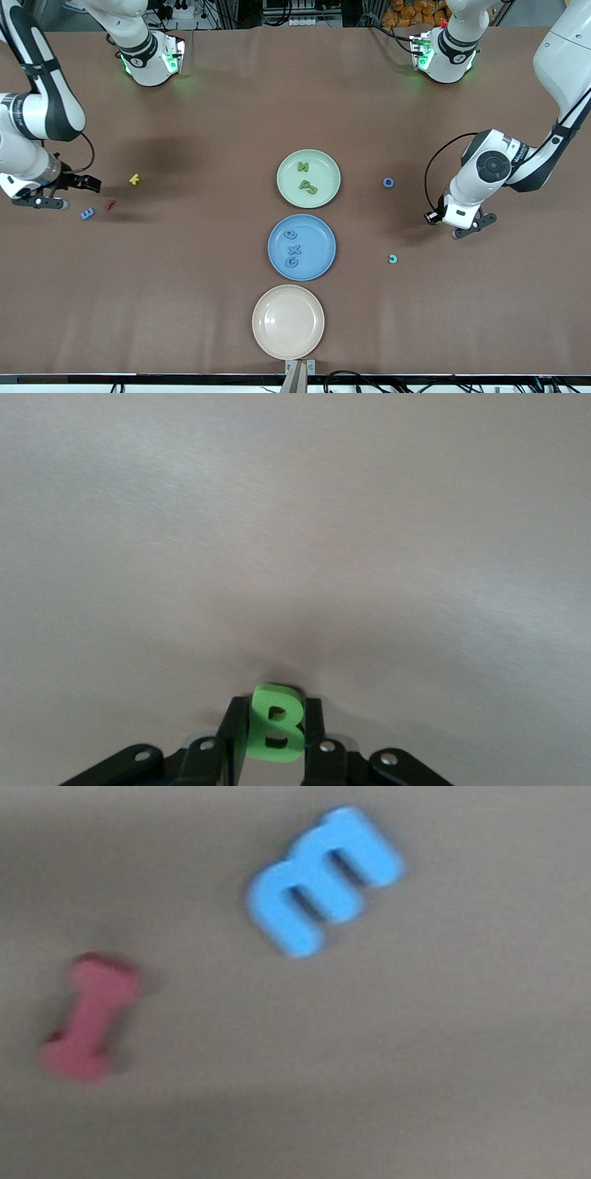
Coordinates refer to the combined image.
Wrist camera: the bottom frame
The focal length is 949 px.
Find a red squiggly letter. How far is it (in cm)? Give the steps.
Pixel: (89, 1018)
Endpoints: (71, 1077), (112, 959)
Size in pixels = √((112 - 71)² + (1077 - 959)²) = 125 px
Real size ≈ 3.3 cm
Depth = focal length × real size / size in pixels = 949 × 3.3 / 125 = 25.1 cm
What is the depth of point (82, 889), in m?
0.242
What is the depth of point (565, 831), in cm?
24.7
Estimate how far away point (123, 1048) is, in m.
0.251
